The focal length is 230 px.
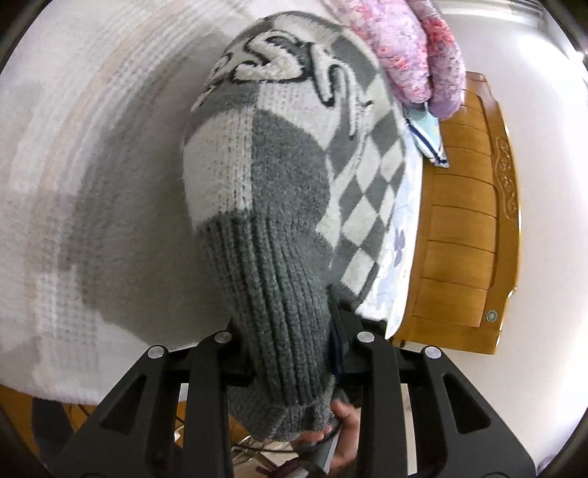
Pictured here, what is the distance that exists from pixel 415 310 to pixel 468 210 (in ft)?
1.720

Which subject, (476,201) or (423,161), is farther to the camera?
(423,161)

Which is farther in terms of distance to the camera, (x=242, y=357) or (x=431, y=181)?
(x=431, y=181)

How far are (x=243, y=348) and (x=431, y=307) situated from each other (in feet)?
3.247

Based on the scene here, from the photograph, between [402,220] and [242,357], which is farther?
[402,220]

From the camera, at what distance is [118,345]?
133mm

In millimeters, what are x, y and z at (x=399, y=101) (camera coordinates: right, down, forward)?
(391, -508, 670)

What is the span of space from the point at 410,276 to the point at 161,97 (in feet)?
3.370

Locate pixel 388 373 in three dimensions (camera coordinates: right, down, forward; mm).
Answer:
(30, 43, 58)

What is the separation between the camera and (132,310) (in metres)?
0.140

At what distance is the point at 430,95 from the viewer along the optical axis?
0.600 metres

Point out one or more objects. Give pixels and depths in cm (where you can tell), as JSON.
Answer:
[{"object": "pink-and-purple floral quilt", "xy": [412, 48]}, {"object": "wooden headboard", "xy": [467, 228], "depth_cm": 80.3}, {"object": "bed", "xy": [92, 184]}, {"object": "sweater", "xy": [272, 177]}]

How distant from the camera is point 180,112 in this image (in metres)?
0.147

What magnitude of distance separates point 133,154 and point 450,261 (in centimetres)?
106.7

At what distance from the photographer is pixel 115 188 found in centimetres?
11.8

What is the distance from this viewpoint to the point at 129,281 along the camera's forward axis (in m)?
0.136

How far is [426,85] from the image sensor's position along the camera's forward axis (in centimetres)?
54.7

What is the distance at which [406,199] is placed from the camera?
77.8 centimetres
